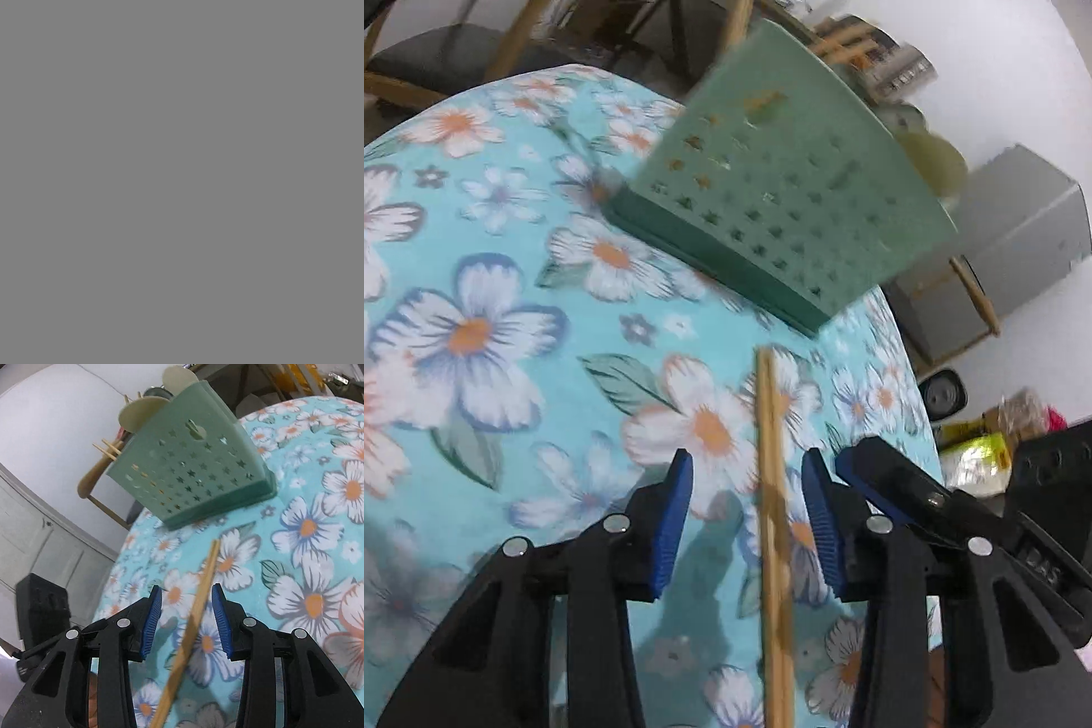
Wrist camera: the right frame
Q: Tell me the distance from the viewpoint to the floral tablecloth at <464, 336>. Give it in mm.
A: Somewhere near 93 mm.
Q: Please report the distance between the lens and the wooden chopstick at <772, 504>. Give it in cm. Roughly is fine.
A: The depth is 14 cm.
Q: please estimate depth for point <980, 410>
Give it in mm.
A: Its depth is about 1650 mm.
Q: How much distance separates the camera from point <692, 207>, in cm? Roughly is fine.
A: It's roughly 17 cm from the lens.
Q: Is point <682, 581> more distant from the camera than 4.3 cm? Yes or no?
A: Yes.
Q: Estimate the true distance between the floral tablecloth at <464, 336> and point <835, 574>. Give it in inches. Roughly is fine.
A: 5 in or so.
